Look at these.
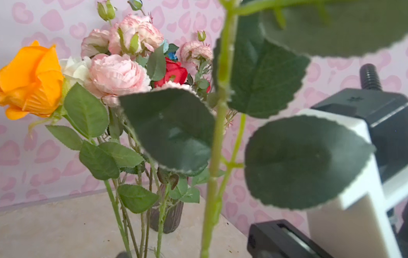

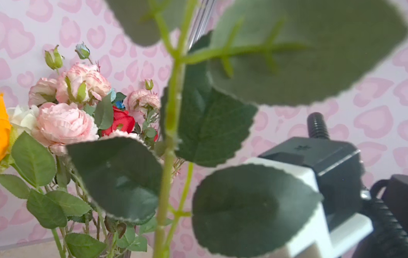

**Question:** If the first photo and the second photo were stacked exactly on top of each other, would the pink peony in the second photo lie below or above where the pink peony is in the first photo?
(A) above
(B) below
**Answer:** (B) below

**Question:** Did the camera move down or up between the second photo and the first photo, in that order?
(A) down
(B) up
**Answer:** (A) down

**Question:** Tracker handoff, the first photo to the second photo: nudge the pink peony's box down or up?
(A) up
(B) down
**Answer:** (B) down

